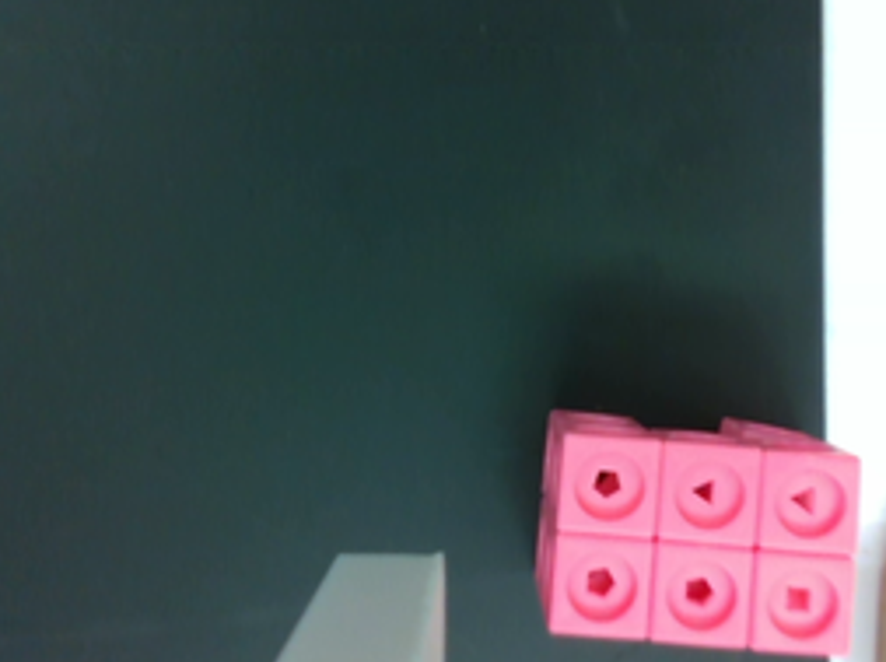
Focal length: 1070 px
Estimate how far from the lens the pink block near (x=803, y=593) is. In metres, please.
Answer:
0.211
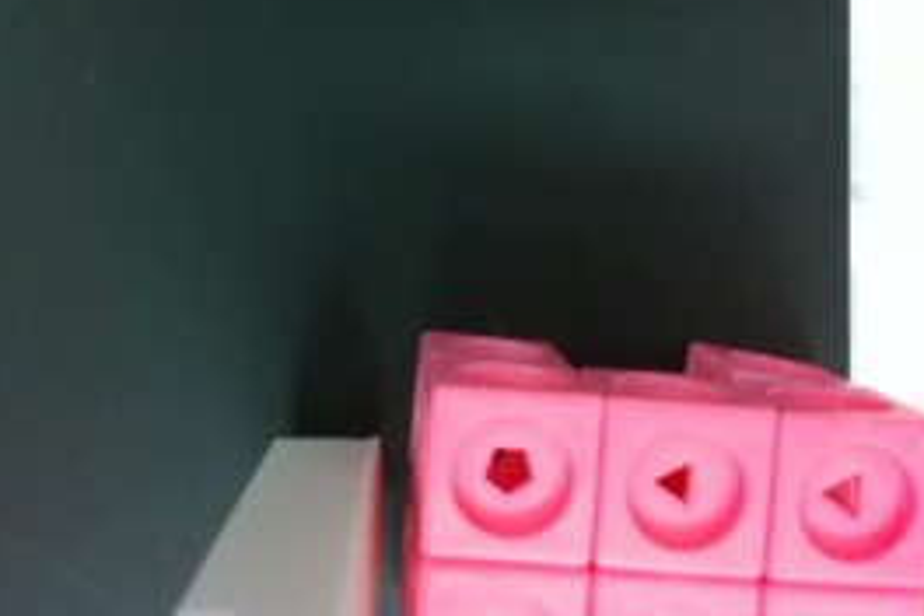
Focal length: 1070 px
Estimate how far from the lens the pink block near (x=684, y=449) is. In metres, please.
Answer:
0.121
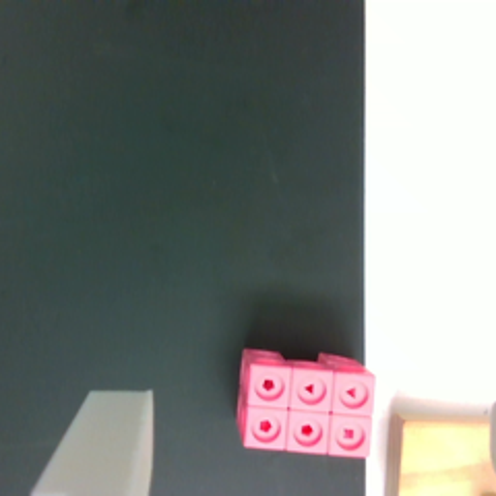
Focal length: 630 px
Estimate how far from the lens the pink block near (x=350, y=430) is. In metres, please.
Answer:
0.298
